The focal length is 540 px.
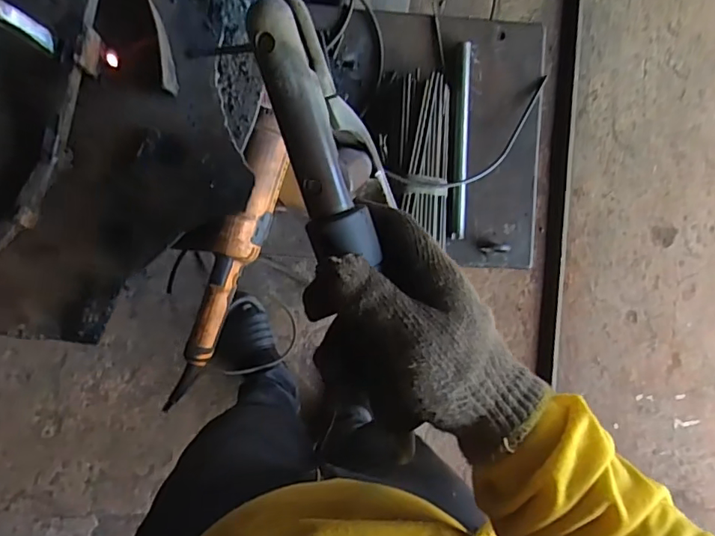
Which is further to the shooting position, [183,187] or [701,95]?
[701,95]

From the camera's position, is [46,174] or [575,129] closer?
[46,174]

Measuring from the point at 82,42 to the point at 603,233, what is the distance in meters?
1.18

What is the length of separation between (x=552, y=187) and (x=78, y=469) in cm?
119.6

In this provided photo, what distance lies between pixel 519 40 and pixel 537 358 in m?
0.77

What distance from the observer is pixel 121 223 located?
1.161 feet

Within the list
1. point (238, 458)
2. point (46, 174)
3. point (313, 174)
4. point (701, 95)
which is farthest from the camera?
point (701, 95)

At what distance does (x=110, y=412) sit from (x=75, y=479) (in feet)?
0.51

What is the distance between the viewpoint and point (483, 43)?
689mm

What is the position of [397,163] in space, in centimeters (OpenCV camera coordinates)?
(5.0, -12.8, 66.1)

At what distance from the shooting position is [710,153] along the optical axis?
51.69 inches

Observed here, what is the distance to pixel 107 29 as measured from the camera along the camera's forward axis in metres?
0.36

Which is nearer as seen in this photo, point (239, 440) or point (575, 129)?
point (239, 440)

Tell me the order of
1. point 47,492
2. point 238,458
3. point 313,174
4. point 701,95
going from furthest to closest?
point 701,95 > point 47,492 > point 238,458 > point 313,174

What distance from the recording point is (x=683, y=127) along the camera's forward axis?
4.224 ft

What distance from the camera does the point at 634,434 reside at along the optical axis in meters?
1.29

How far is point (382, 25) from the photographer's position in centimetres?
68.2

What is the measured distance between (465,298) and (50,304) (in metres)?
0.26

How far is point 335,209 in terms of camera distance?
0.28m

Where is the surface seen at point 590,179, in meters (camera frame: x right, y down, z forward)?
(0.547, -0.208, 1.245)

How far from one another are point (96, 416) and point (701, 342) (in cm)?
143.2

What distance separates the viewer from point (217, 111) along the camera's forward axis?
0.36 m

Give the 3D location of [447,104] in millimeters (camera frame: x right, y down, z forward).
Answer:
(113, -204, 671)
